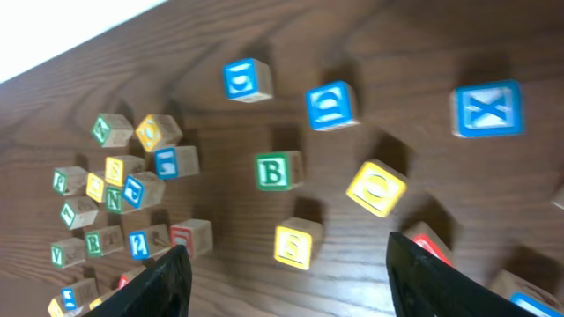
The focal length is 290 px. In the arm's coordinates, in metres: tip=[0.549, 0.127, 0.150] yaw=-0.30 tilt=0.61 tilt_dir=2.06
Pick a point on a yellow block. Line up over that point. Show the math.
Yellow block: pixel (293, 246)
Where the gripper would land: (356, 204)
Error right in the image ≈ -0.050 m
Error up in the image ≈ -0.037 m
Image right, in the arm's axes = (cos(yaw), sin(yaw)) = (cos(-0.30), sin(-0.30)) = (0.955, -0.296)
Image up, in the arm's axes = (-sin(yaw), cos(yaw)) = (0.296, 0.955)
Move = error right · image right + error up · image up = -0.050 · (0.955, -0.296) + (-0.037) · (0.296, 0.955) = (-0.059, -0.021) m
Target = tip + move = (0.549, 0.127) + (-0.059, -0.021) = (0.490, 0.106) m
Distance to move = √((-0.059)² + (-0.021)²) = 0.063 m
Lined up before moving (within 0.02 m)? 0.063 ≥ 0.02, so no
